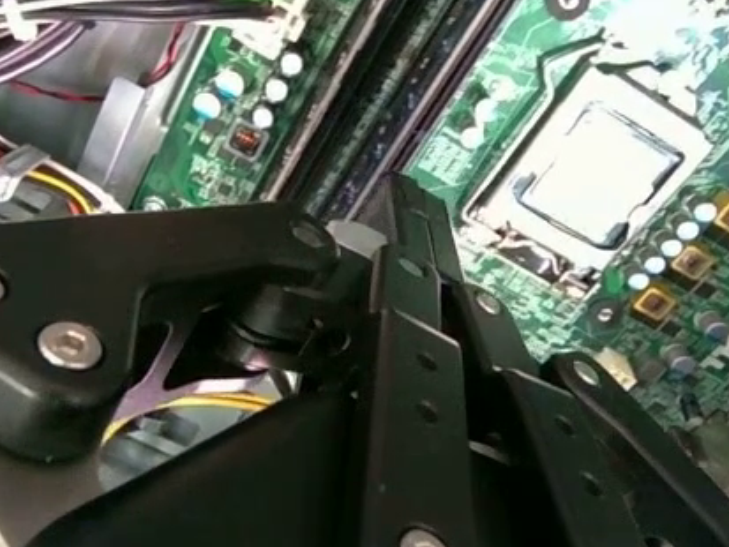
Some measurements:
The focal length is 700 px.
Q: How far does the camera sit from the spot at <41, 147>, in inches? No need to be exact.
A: 9 inches
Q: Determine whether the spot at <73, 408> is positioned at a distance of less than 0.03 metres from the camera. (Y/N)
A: N
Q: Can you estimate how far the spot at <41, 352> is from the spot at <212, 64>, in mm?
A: 149 millimetres
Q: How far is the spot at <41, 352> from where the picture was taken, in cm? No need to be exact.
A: 7 centimetres
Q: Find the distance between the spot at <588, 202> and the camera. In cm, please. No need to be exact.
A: 21 centimetres
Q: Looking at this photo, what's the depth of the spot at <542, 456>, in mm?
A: 86 millimetres
